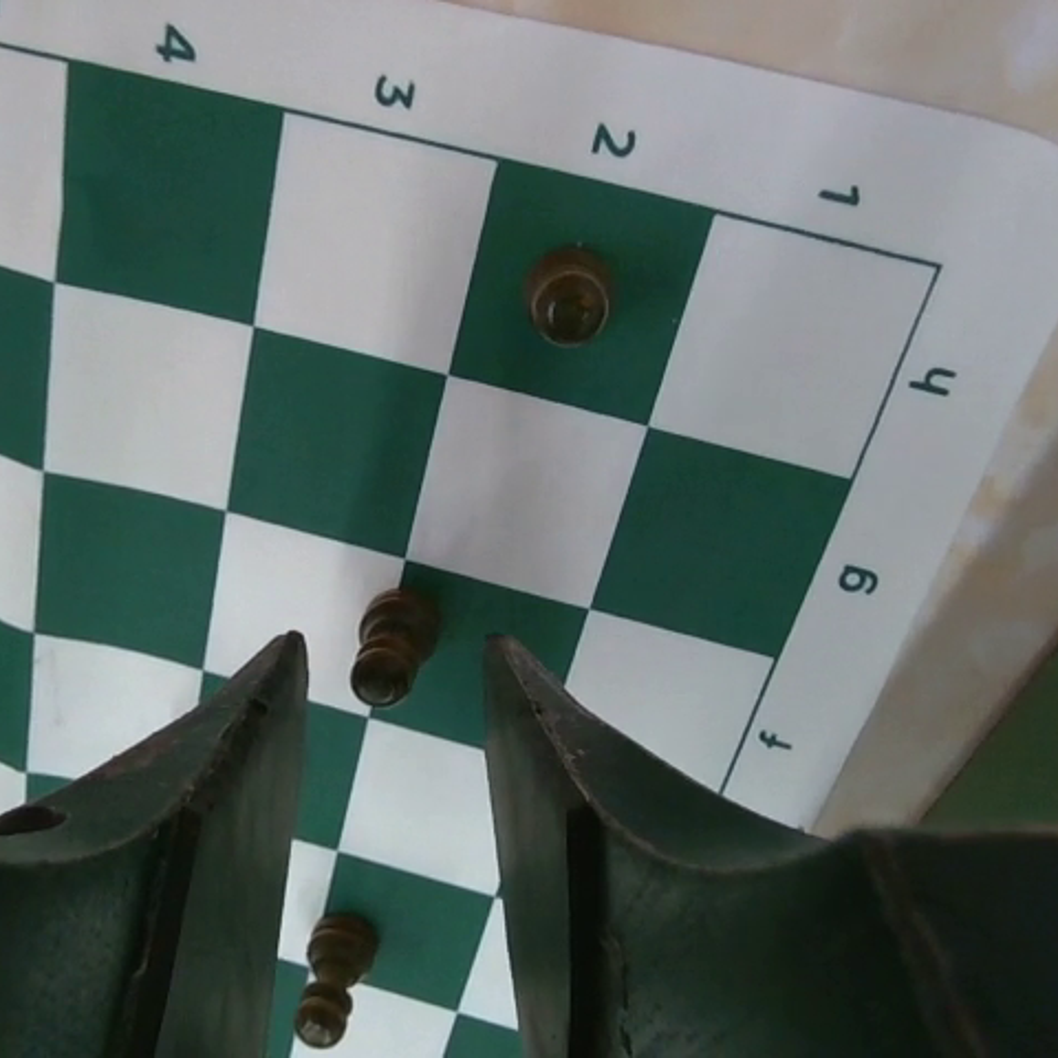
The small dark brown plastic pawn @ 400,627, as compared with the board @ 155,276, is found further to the right in the image.
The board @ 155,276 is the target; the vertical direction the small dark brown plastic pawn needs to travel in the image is up.
